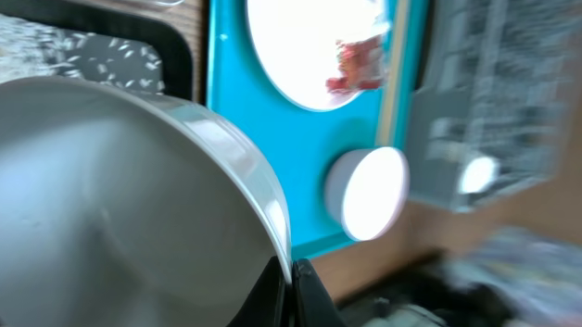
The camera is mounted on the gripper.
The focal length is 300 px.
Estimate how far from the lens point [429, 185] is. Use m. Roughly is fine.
About 0.44 m
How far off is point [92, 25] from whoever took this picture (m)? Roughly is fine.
About 0.20 m
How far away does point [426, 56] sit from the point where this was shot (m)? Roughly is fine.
About 0.43 m
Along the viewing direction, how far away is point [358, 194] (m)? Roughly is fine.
About 0.40 m
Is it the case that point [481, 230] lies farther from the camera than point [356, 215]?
Yes
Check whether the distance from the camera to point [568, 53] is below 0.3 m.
No
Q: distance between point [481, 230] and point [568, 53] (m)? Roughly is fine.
About 0.44 m
